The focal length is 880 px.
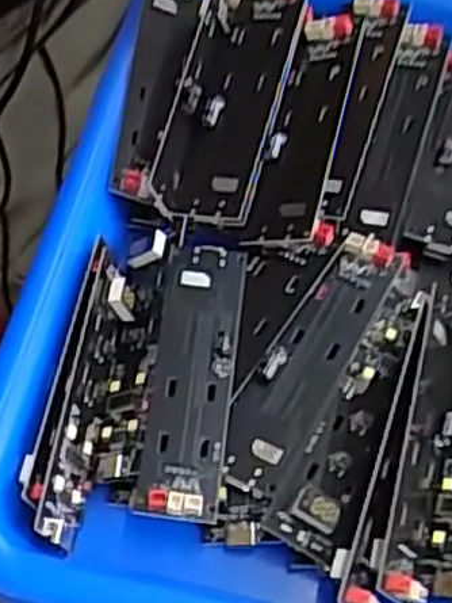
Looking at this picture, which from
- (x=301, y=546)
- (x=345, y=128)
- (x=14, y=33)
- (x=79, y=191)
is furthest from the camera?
(x=14, y=33)

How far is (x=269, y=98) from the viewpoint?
12.46 inches

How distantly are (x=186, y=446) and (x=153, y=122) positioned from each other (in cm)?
12.1

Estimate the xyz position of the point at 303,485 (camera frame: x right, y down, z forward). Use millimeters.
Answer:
(22, 53, 253)

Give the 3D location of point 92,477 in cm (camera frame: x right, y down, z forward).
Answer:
(-4.0, 5.2, 25.8)

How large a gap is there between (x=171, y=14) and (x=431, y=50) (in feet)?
0.308

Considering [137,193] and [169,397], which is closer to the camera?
[169,397]

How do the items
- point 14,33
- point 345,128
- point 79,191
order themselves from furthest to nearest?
1. point 14,33
2. point 345,128
3. point 79,191

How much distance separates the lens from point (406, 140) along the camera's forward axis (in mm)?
330

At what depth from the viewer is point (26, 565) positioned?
223 millimetres

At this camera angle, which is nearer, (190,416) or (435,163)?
(190,416)

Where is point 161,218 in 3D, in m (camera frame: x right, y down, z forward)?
(-0.022, -0.026, 0.300)

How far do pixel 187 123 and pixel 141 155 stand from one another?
1.8cm

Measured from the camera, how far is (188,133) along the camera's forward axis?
31.1cm

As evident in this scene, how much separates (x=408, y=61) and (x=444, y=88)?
0.054 feet

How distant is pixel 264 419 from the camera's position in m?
0.264

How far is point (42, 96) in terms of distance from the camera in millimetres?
575

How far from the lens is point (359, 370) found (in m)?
0.275

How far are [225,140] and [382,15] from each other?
80 mm

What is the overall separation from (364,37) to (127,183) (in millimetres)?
103

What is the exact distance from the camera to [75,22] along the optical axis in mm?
657

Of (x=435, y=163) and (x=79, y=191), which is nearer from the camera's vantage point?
(x=79, y=191)

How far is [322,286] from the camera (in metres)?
0.290
